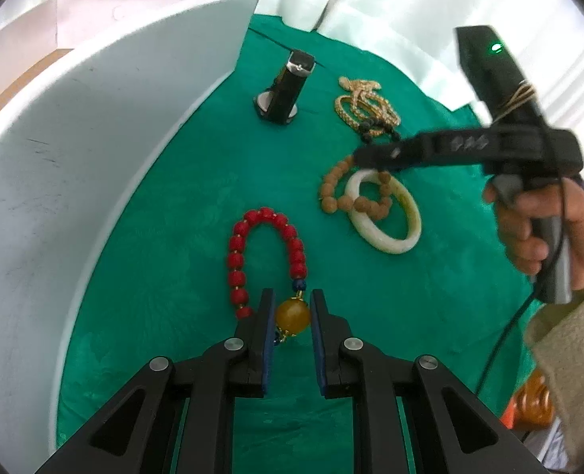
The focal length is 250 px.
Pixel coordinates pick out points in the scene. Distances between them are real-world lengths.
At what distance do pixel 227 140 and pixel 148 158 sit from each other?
0.062m

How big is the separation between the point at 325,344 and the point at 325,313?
0.066ft

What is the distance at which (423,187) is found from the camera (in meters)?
0.239

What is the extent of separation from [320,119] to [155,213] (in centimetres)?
17.6

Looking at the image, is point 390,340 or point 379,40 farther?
point 379,40

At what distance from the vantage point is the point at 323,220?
0.556 feet

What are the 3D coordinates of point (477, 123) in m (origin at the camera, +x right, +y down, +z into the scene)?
(0.581, -0.351, 0.545)

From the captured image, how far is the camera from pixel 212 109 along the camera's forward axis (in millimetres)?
179

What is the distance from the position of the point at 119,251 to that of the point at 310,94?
23.8 centimetres

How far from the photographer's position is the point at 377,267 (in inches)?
6.64

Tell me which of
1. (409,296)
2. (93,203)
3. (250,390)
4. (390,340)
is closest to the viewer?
(250,390)

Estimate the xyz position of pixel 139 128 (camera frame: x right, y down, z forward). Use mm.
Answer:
(-80, -57, 102)

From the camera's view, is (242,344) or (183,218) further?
(183,218)

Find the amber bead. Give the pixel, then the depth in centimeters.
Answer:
(292,317), 11.4 centimeters

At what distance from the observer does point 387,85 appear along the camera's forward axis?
1.124ft

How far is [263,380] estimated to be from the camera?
0.220 ft

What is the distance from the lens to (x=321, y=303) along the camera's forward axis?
10.7cm

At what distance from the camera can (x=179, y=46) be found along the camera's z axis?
0.300ft
